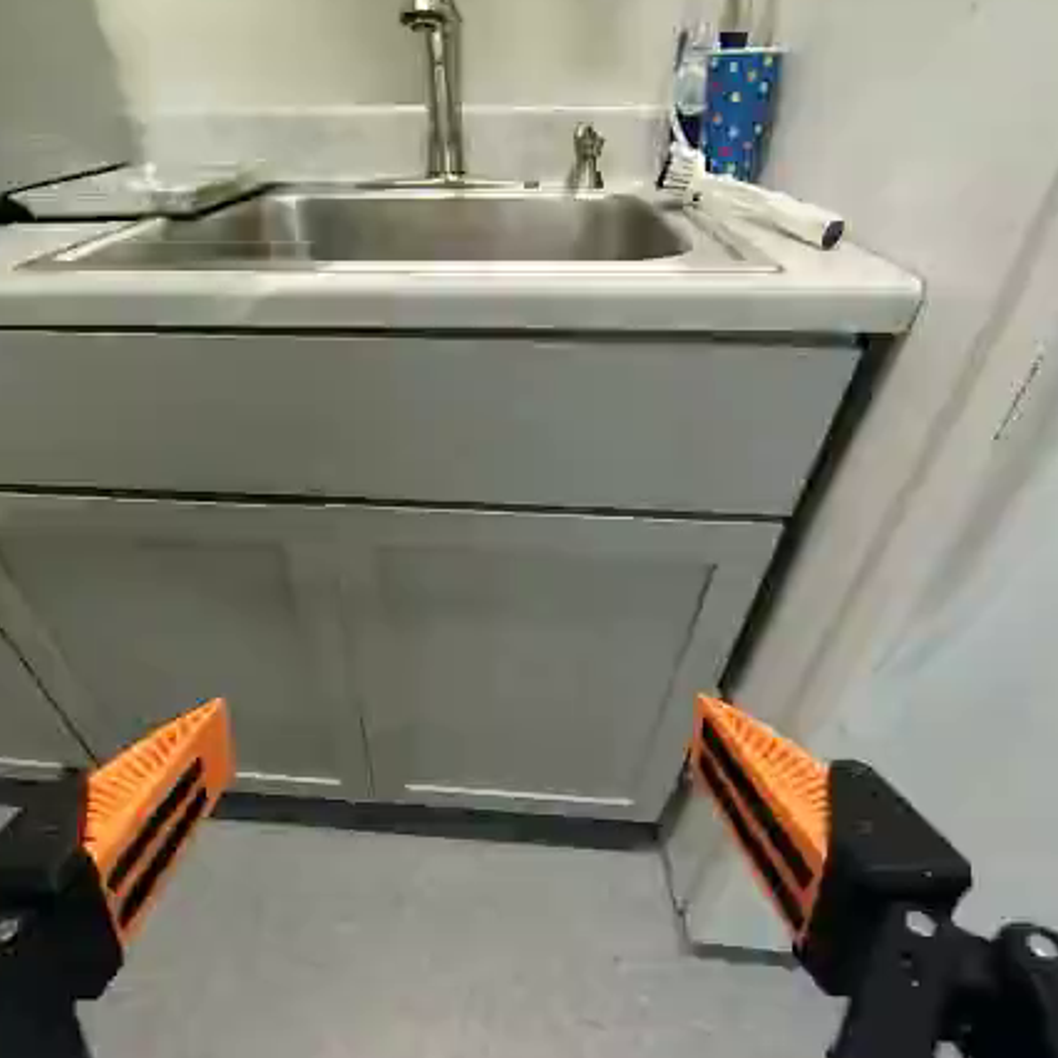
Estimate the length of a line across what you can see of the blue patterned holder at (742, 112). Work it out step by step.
Physical span ≈ 7.7 cm
Endpoints: (706, 108), (770, 115)
Span in the image = √((770 - 706)² + (115 - 108)²) = 64 px
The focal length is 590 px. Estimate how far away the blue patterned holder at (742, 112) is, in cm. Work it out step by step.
Distance = focal length · physical span / span in the image = 590 · 7.7 / 64 = 71.0 cm
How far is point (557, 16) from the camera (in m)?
0.794
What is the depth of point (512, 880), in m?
0.904
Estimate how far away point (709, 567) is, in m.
0.586
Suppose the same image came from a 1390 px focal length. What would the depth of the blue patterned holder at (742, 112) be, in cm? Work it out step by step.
Distance = focal length · physical span / span in the image = 1390 · 7.7 / 64 = 167.2 cm
